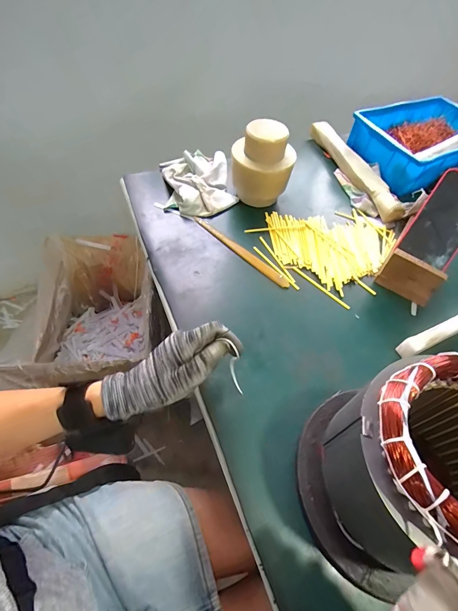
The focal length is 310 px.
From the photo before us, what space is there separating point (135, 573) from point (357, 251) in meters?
0.56

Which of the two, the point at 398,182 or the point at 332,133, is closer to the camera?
the point at 398,182

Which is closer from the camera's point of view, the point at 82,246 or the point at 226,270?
the point at 226,270

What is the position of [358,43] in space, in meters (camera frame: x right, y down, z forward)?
(0.527, -1.063, 1.270)

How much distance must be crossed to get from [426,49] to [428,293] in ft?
5.07

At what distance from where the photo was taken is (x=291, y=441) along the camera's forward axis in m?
0.36

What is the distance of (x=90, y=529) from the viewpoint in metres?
0.42

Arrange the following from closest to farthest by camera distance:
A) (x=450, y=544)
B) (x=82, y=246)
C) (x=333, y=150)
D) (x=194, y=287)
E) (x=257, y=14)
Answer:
(x=450, y=544)
(x=194, y=287)
(x=333, y=150)
(x=82, y=246)
(x=257, y=14)

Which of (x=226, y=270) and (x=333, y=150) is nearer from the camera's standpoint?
(x=226, y=270)

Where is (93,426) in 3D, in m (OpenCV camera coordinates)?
(-0.144, 0.129, 0.334)

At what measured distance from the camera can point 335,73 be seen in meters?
1.37

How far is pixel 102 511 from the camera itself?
1.456 feet

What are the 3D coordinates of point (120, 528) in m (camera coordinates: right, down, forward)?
(-0.148, 0.305, 0.428)

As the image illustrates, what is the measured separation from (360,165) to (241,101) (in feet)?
3.57

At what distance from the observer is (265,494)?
0.34 m

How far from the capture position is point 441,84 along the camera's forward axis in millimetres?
1541

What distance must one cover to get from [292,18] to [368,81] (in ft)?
1.79

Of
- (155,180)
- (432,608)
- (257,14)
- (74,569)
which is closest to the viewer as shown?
(432,608)

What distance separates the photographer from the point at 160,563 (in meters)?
0.41

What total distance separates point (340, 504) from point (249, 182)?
18.45 inches

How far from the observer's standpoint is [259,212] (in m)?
0.58

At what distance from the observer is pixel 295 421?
371mm

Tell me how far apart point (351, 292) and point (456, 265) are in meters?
0.21
